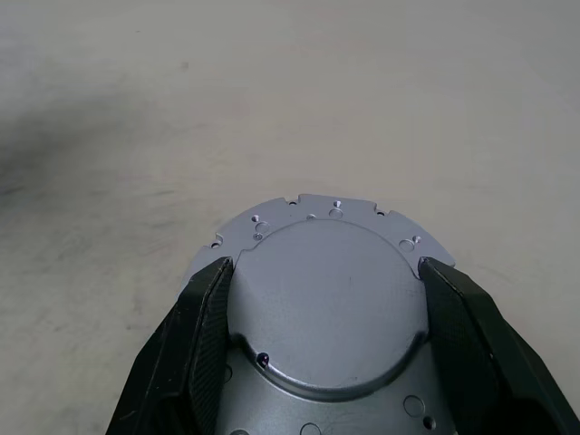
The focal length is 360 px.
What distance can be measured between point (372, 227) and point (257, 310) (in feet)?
0.150

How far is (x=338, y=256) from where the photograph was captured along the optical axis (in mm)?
103

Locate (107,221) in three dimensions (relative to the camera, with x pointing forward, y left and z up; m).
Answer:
(0.149, 0.075, -0.003)

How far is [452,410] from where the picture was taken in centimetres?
7.8

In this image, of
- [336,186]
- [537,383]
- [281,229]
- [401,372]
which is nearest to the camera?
[537,383]

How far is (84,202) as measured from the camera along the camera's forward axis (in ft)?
0.508

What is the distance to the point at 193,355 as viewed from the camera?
66mm

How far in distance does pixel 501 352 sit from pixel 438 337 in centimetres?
2.2

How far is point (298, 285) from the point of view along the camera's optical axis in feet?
0.320

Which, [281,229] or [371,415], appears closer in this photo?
[371,415]

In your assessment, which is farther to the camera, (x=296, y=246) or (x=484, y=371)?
(x=296, y=246)

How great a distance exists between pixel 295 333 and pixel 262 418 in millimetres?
20

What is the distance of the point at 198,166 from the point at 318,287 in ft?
0.316

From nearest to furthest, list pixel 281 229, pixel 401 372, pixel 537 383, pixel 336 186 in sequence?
pixel 537 383, pixel 401 372, pixel 281 229, pixel 336 186

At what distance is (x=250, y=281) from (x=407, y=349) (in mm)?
44

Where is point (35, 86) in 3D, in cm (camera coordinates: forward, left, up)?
(21.6, 15.4, 7.7)

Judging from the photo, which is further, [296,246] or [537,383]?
[296,246]

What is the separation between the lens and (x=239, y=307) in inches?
3.70

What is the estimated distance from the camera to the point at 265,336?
0.088 m

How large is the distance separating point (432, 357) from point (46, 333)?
12.1cm

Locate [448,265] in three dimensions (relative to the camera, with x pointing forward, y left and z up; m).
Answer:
(0.096, -0.043, -0.014)

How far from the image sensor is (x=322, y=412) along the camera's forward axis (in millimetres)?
79

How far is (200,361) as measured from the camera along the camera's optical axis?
0.068 m
